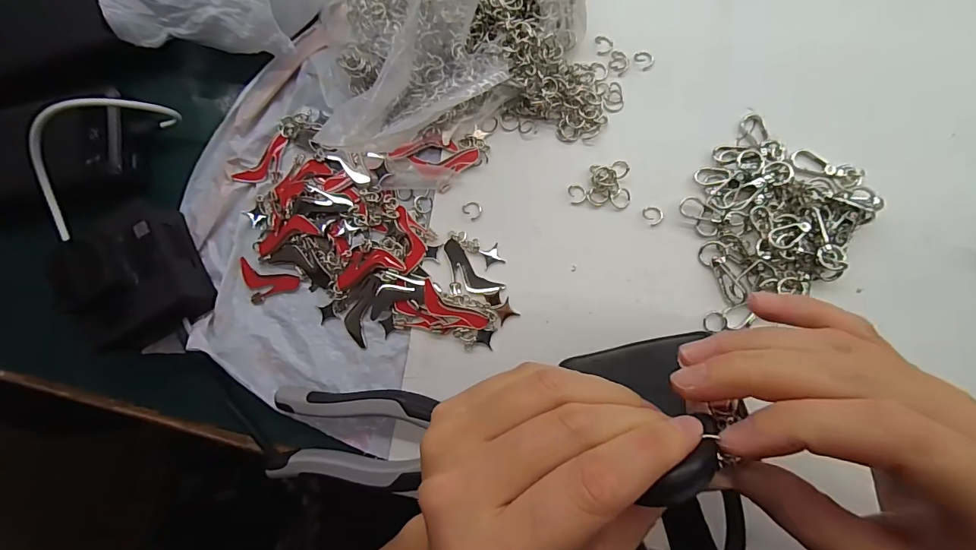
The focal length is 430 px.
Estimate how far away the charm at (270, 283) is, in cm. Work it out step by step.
Edges: (239, 261), (300, 282)
True span ≈ 4.4 cm
Span in the image = √((300 - 239)² + (282 - 261)²) = 65 px
Depth = focal length · true span / span in the image = 430 · 4.4 / 65 = 29.1 cm
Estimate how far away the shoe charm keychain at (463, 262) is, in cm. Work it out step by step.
Edges: (451, 232), (493, 293)
True span ≈ 4.7 cm
Span in the image = √((493 - 451)² + (293 - 232)²) = 74 px
Depth = focal length · true span / span in the image = 430 · 4.7 / 74 = 27.3 cm
